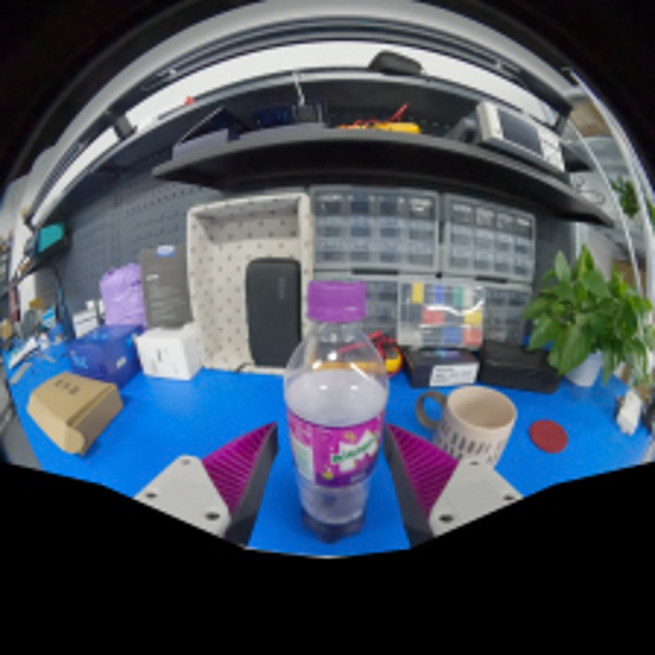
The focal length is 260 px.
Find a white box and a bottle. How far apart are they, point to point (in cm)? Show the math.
White box: pixel (171, 352), depth ≈ 45.8 cm
Bottle: pixel (334, 384), depth ≈ 11.9 cm
Gap across the image ≈ 33.1 cm
Depth gap = 45.8 − 11.9 = 33.9 cm
Total distance = √(gap across the image² + depth gap²) = √(33.1² + 33.9²) = 47.4 cm
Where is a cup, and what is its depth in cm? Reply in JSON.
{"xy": [481, 407], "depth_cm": 28.4}
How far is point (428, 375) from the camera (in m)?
0.441
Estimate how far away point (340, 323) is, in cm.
12.5
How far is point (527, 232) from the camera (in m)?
0.447
